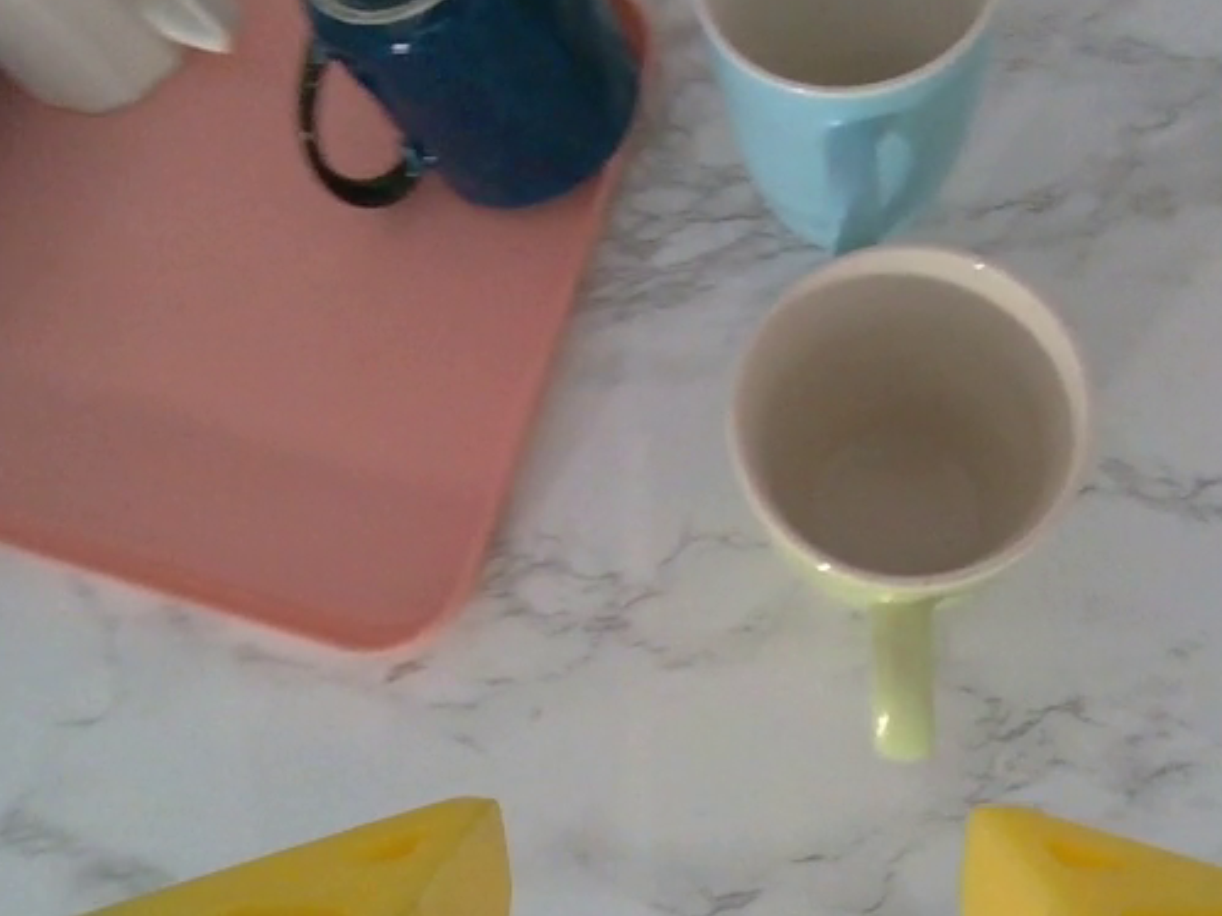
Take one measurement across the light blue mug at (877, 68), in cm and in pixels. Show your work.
True span ~ 7.1 cm
Endpoints: (716, 68), (985, 68)
Span in the image = 985 - 716 = 269 px
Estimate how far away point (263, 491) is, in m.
0.344
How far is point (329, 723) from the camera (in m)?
0.320
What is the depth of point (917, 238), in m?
0.341
